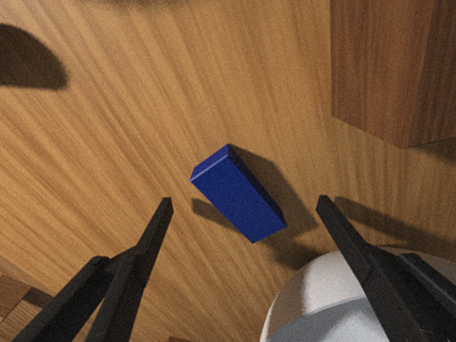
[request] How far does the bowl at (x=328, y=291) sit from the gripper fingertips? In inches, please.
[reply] 2.7in.
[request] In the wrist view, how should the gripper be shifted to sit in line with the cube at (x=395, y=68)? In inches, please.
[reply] Right by 1.6in, up by 3.3in.
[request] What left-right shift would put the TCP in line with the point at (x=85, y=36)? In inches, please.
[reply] Left by 3.3in.
